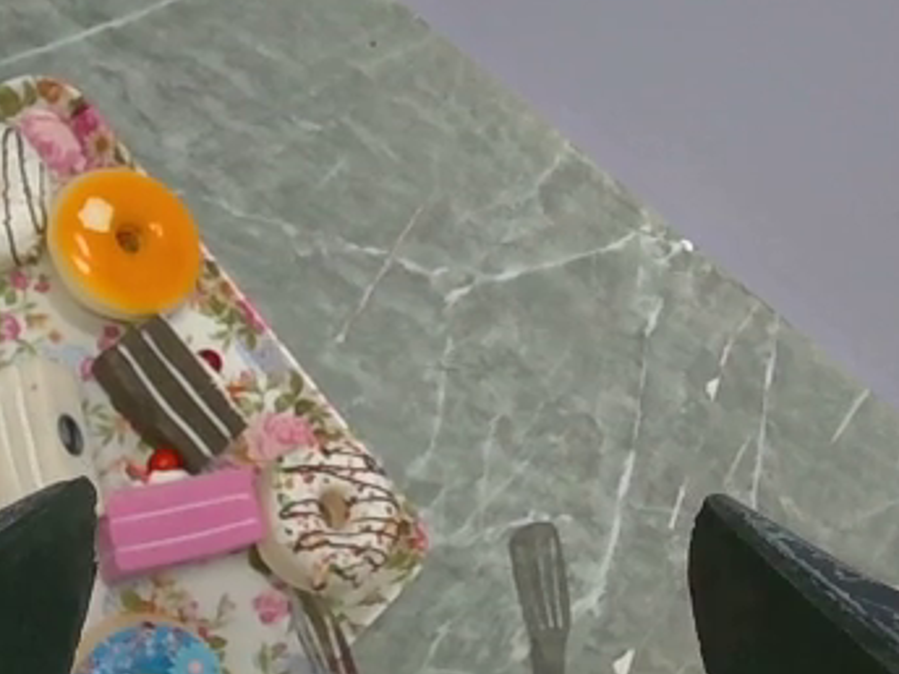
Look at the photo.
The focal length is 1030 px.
What's the distance to the orange doughnut at (124, 236) from the camera position? Tell me briefly.
Maybe 18.0 inches.

What's the actual width across the orange doughnut at (124, 236)? Tell me briefly.
Around 2.6 inches, I'd say.

